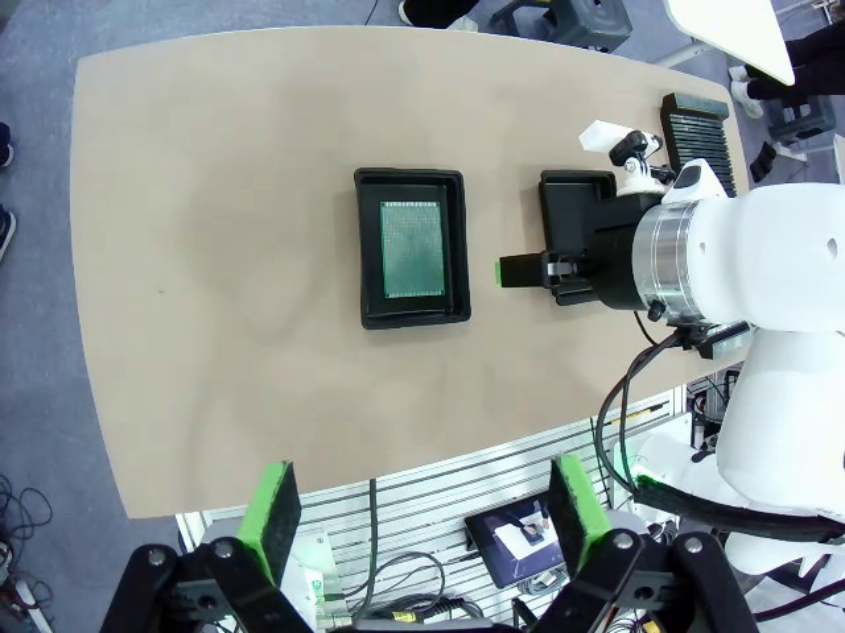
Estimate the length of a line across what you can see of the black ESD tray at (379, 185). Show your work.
Real size: about 19.1 cm
Edge pixels: (410, 168), (416, 325)
Size in pixels = sqrt((416 - 410)^2 + (325 - 168)^2) = 157 px
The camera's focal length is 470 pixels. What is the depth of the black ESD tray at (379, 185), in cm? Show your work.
Distance from the camera = focal length * real size / size in pixels = 470 * 19.1 / 157 = 57.2 cm
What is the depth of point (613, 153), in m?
0.344
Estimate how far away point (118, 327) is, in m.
0.476
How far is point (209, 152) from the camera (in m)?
0.498
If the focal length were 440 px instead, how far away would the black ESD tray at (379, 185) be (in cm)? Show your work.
Distance from the camera = focal length * real size / size in pixels = 440 * 19.1 / 157 = 53.5 cm
